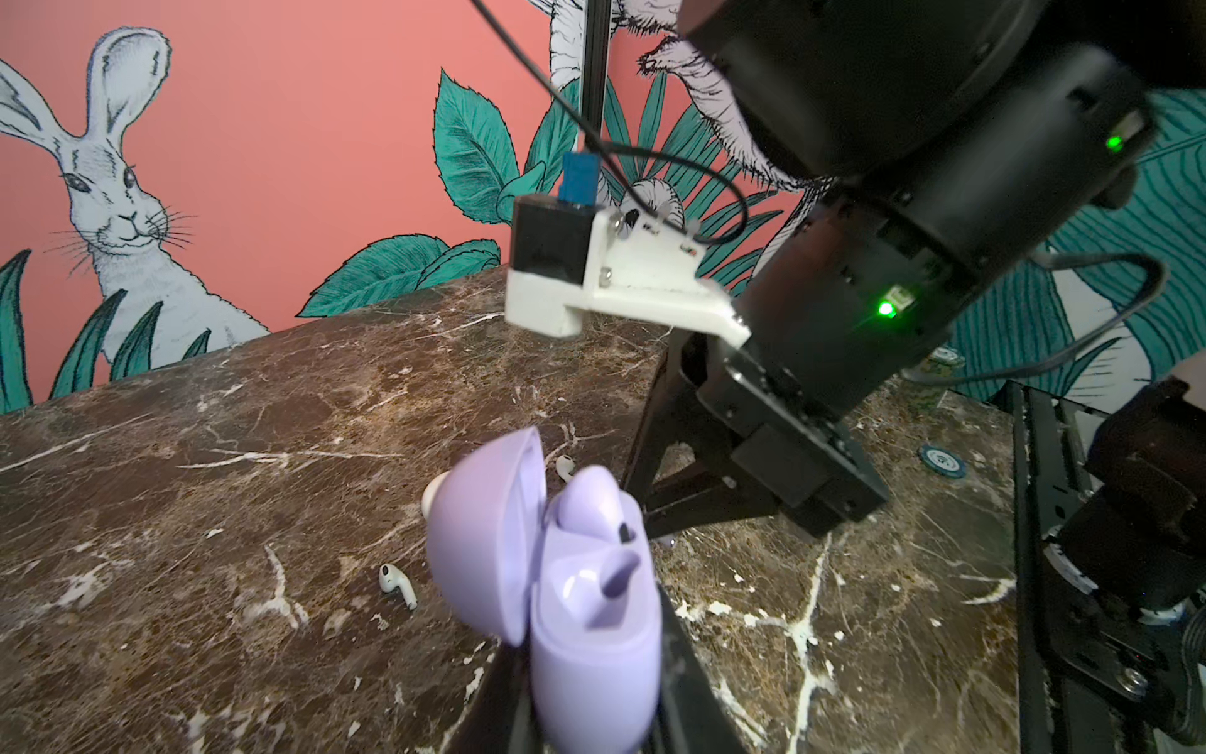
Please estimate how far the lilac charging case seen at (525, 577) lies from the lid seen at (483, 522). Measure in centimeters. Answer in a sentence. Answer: The distance of the lilac charging case seen at (525, 577) from the lid seen at (483, 522) is about 1.2 centimeters.
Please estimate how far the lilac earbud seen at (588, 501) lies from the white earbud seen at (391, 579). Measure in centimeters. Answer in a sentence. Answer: The distance of the lilac earbud seen at (588, 501) from the white earbud seen at (391, 579) is about 25.6 centimeters.
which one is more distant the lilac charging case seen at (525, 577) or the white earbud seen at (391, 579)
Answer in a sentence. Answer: In this photo, of the lilac charging case seen at (525, 577) and the white earbud seen at (391, 579), the more distant one is the white earbud.
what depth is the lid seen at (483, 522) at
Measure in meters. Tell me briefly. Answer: The depth of the lid seen at (483, 522) is 0.065 meters.
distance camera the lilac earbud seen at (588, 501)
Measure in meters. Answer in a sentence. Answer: The lilac earbud seen at (588, 501) appears at a camera distance of 0.083 meters.
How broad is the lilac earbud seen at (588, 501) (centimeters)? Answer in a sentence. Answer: To grasp the lilac earbud seen at (588, 501), the gripper must open about 1.3 centimeters.
